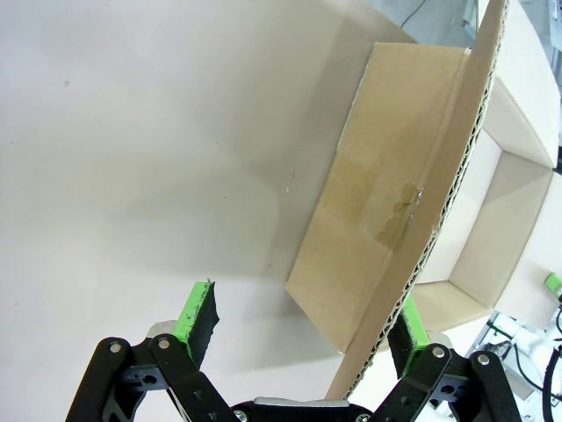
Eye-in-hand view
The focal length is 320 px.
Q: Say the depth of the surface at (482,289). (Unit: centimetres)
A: About 44.0 centimetres from the camera.
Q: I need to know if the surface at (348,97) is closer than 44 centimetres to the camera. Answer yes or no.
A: yes
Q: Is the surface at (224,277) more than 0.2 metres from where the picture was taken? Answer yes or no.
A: yes
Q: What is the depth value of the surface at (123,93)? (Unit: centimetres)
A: Roughly 18.6 centimetres from the viewpoint.
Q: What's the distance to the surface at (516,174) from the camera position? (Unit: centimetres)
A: It's about 41.6 centimetres away.
